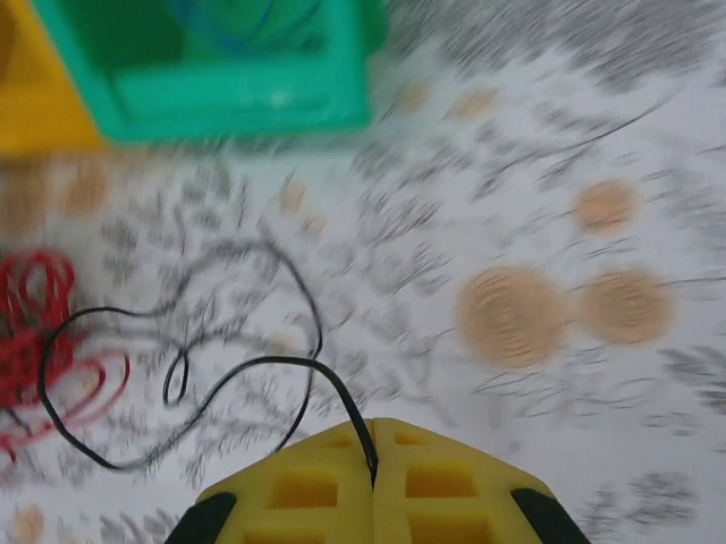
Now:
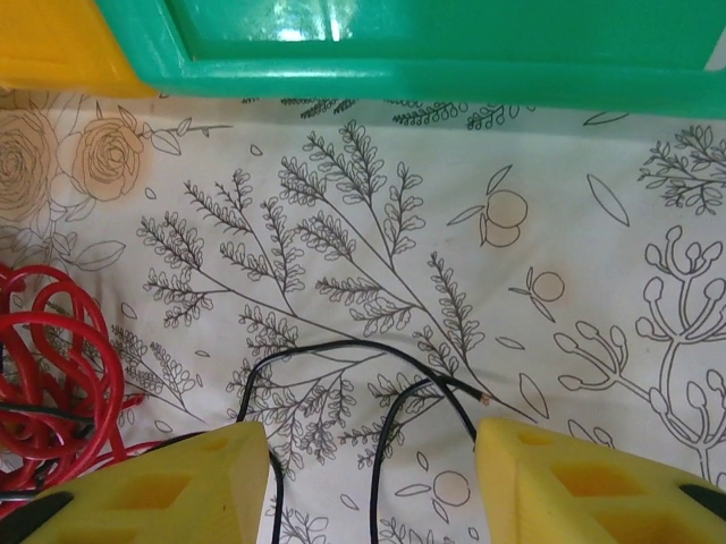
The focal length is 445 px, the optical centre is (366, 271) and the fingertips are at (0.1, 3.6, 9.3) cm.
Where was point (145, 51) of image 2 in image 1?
[106, 120]
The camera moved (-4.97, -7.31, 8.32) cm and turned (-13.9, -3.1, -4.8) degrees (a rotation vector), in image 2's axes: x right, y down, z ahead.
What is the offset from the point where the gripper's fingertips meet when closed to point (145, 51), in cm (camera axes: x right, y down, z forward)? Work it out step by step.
Same point in image 1: (106, 120)
Lens distortion: small
Corrected for the turn = (106, 120) rotated by (13.9, 3.1, 4.8) degrees = (126, -30)
Disparity in y = -30 - 51 = -81 px
Pixels from centre = -30 - 271 = -301 px
Depth = (focal length * move down - pixels from centre * move ahead) / disparity = (445 * (-7.31) - (-301) * 8.32) / (-81) = (-3252.95 - (-2504.32)) / (-81) = -748.63 / (-81) = 9.2 cm
Right of the camera: about -4.7 cm
Down from the camera: about -4.7 cm
Offset = (right, down, depth) - fingertips = (-4.7, -4.7, 9.2) - (0.1, 3.6, 9.3) = (-4.8, -8.3, -0.1) cm
Between the fingers? no
